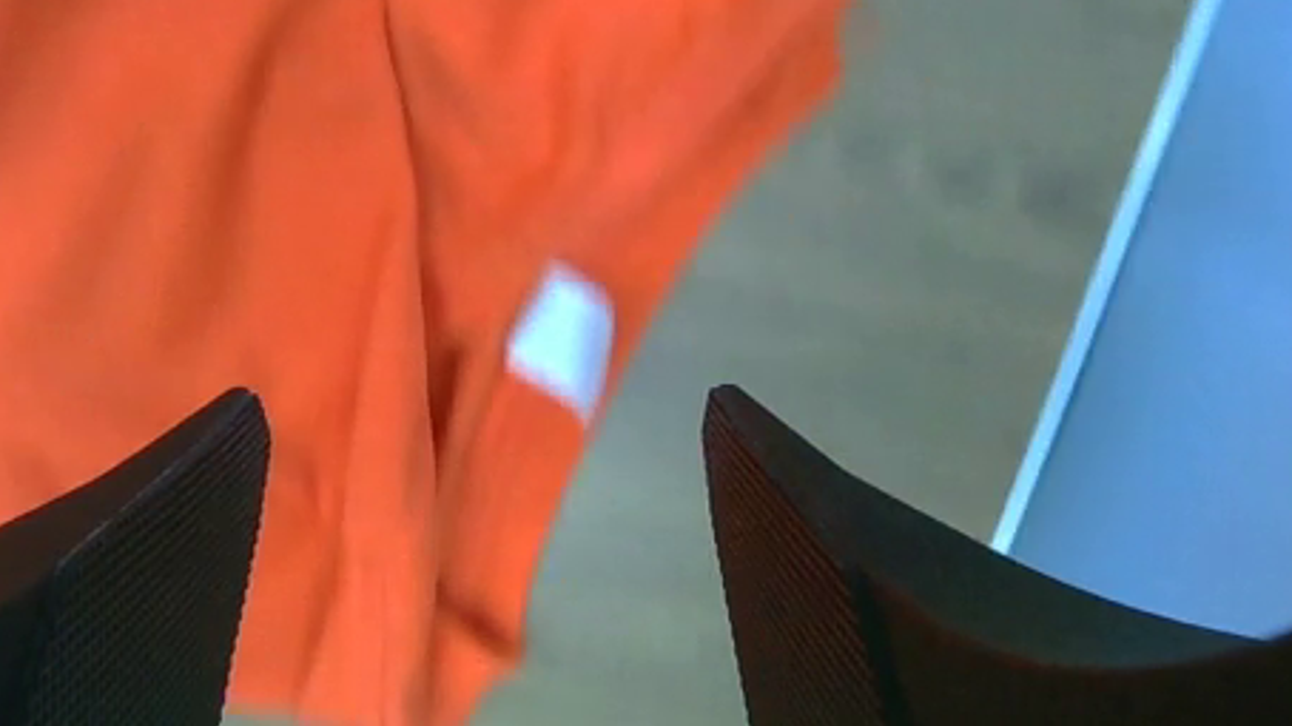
Considering only the vertical axis of the image, is the small white tag down or up from the t-shirt at (106, 52)?
Down.
which way does the small white tag need to move to get to the t-shirt at (106, 52)? left or right?
Left.
is the small white tag less than 0.4 inches across
Write 1 for yes and 0 for no.
0
